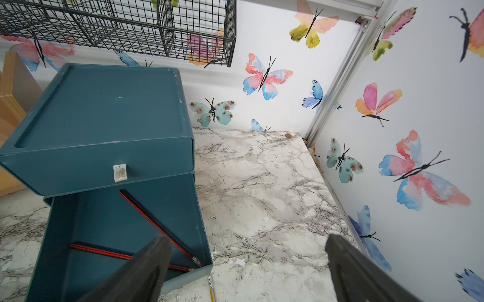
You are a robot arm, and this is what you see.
[request] What's the along-axis gap between the gripper tips and the closed top drawer @ column 78, row 167?
[reply] 10.5 cm
[request] What's the along-axis gap between the gripper tips and the open drawer @ column 110, row 222?
[reply] 12.9 cm
[request] How far do I shift left or right to line up with the closed top drawer @ column 78, row 167?
[reply] Left: 19.6 cm
[request] How far do the fingertips need to slide left or right to match up with the open drawer @ column 110, row 222?
[reply] Left: 21.3 cm
